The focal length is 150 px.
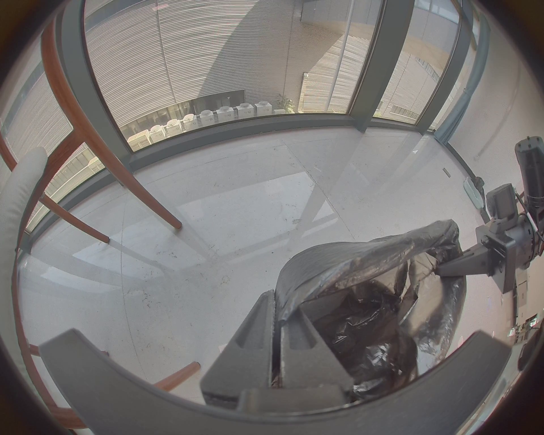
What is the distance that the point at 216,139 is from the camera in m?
0.669

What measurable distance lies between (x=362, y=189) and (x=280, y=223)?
1.456 ft

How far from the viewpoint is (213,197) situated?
0.537 metres

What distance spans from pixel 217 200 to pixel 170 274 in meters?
0.302

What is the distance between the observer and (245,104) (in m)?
0.625

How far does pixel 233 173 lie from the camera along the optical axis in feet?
1.991

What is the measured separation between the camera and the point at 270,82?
56.8cm

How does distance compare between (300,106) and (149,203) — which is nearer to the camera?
(149,203)

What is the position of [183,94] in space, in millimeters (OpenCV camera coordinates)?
(-385, -540, 466)

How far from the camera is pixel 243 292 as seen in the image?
379 mm

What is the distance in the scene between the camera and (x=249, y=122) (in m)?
0.702

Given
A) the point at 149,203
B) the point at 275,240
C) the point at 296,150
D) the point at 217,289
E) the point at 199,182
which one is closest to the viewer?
the point at 149,203

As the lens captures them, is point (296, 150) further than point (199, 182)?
Yes

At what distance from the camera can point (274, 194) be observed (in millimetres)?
565

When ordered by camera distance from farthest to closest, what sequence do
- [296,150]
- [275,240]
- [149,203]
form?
[296,150]
[275,240]
[149,203]

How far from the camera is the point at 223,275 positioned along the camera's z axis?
40.0 centimetres

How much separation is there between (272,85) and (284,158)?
0.398 m

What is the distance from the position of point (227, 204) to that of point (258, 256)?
8.76 inches

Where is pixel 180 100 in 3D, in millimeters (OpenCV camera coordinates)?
(-405, -525, 480)

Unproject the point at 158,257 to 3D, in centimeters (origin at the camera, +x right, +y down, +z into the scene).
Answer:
(-37.1, 12.9, 40.1)

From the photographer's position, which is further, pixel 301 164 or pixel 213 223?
pixel 301 164

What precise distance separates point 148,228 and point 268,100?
81.8 cm

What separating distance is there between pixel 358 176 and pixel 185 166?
85.2cm
